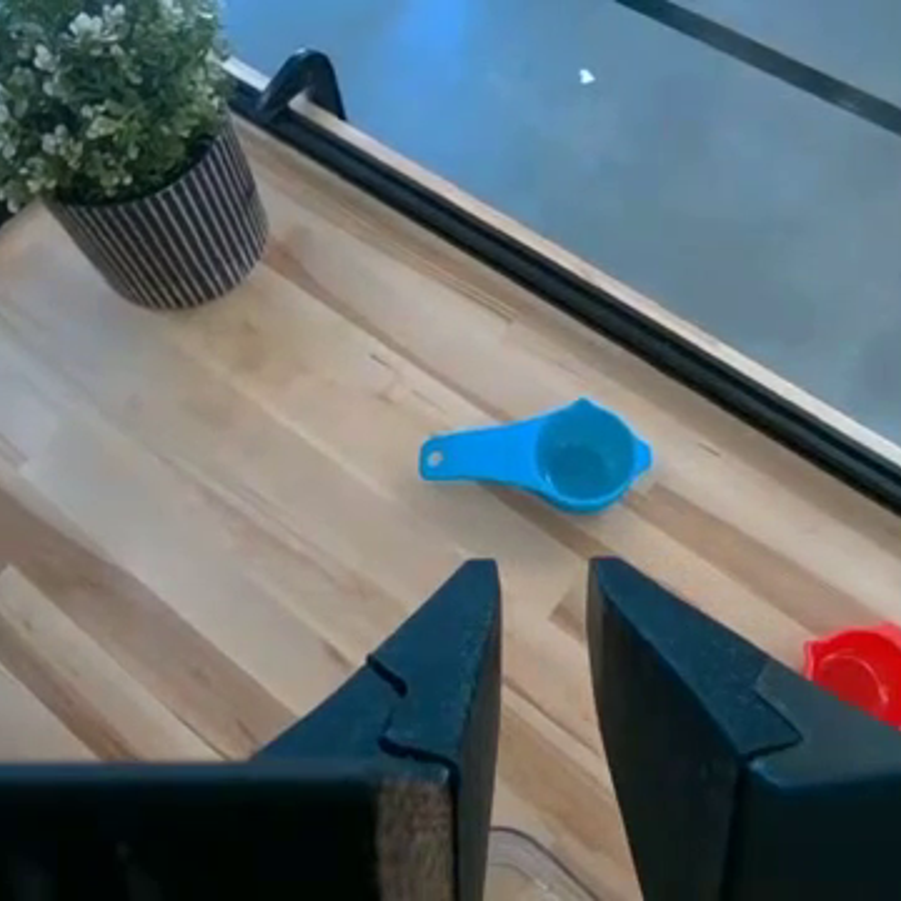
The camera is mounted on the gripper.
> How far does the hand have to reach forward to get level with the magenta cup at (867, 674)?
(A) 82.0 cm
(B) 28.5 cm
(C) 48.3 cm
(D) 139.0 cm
B
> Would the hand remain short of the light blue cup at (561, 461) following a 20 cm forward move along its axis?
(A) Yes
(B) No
A
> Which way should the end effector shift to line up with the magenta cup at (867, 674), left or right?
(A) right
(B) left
A
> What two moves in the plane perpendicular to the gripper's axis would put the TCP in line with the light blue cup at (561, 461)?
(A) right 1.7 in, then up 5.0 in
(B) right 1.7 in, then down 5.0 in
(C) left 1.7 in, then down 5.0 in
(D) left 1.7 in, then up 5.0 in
B
